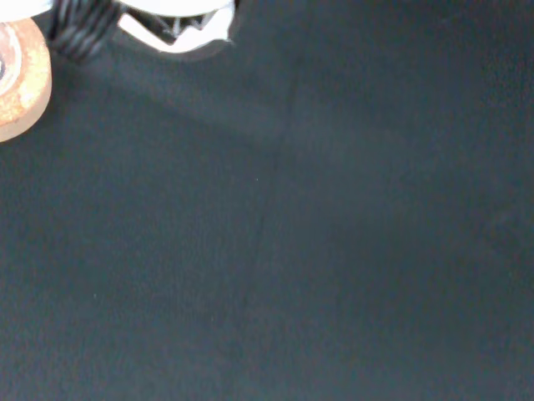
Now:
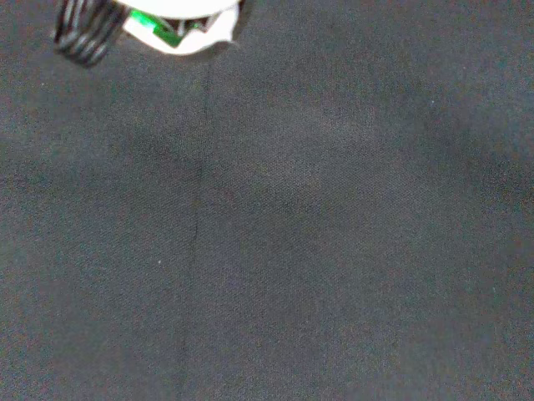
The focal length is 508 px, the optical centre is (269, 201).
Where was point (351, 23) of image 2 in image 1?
[371, 73]
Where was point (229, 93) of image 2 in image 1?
[304, 97]
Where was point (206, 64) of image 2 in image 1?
[296, 76]
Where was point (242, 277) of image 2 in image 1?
[294, 193]
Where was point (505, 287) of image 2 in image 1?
[404, 228]
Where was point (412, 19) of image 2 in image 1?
[401, 79]
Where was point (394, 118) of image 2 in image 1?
[379, 132]
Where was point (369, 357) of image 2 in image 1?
[340, 243]
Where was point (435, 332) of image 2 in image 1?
[370, 239]
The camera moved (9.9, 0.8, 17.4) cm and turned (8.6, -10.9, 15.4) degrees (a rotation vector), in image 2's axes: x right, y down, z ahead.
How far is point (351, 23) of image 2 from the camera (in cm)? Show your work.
Match in image 1: (371, 73)
Lens distortion: small
With the camera's turn undone = (371, 73) rotated by (-8.6, 10.9, -15.4) degrees = (442, 111)
Disparity in x = 442 - 351 = 91 px
Pixels from centre = 442 - 269 = 173 px
Depth = (focal length × move right - pixels from centre × move ahead) / disparity = (508 × 9.9 - 173 × 17.4) / 91 = (5029.2 - 3010.2) / 91 = 2019 / 91 = 22.2 cm
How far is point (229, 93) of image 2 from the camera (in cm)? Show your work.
Match in image 1: (304, 97)
Lens distortion: small
With the camera's turn undone = (304, 97) rotated by (-8.6, 10.9, -15.4) degrees = (382, 154)
Disparity in x = 382 - 229 = 153 px
Pixels from centre = 382 - 269 = 113 px
Depth = (focal length × move right - pixels from centre × move ahead) / disparity = (508 × 9.9 - 113 × 17.4) / 153 = (5029.2 - 1966.2) / 153 = 3063 / 153 = 20.0 cm
